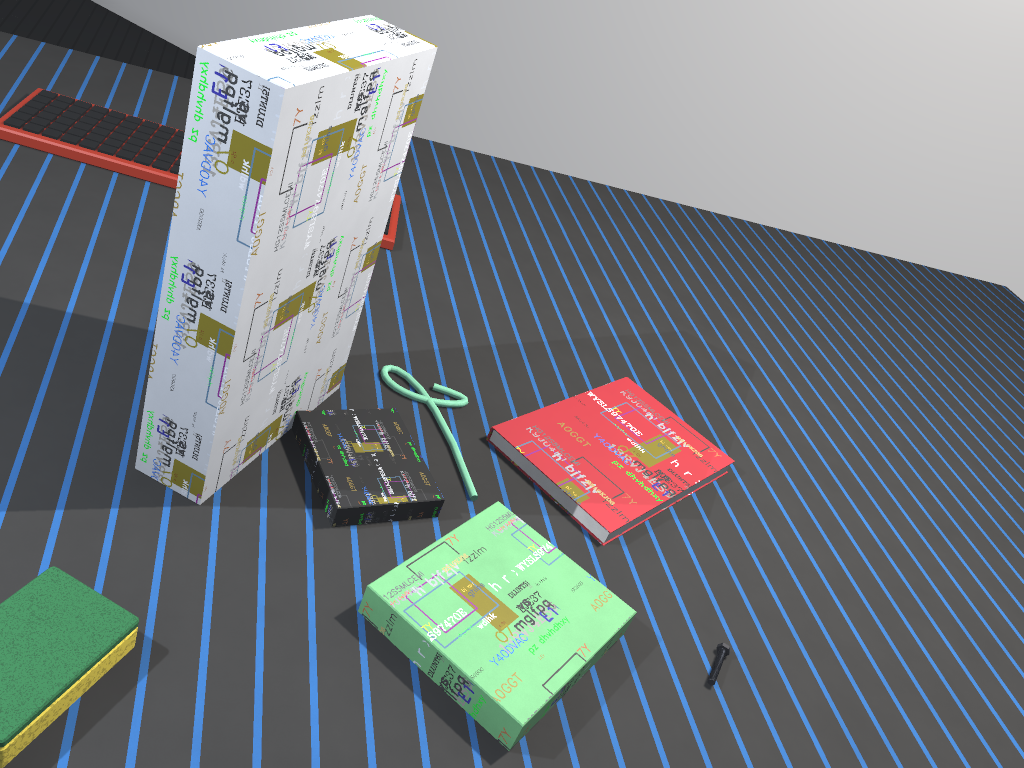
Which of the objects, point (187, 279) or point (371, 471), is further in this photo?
point (371, 471)

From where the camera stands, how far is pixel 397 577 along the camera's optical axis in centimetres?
62.7

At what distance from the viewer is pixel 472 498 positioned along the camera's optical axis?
76.1 centimetres

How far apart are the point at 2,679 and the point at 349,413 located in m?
0.338

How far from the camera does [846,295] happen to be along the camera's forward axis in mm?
1452

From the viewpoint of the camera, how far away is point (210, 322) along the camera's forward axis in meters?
0.580

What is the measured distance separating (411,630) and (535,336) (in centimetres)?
47.5

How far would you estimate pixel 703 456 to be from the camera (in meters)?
0.901

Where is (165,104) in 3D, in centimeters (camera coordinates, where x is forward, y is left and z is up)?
(118.0, 44.3, 35.7)

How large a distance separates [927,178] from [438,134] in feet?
4.973

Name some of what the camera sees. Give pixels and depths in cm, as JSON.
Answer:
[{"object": "box", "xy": [273, 237], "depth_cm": 56.3}]

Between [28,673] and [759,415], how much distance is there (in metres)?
0.777

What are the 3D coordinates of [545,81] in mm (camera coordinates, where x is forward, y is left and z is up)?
(2861, -104, 937)

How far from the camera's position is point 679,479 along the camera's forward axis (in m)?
0.855

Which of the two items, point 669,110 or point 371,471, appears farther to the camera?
point 669,110

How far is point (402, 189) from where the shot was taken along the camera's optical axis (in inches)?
47.75

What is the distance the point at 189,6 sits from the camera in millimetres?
3308

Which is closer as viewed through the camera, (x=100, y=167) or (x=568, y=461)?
(x=568, y=461)
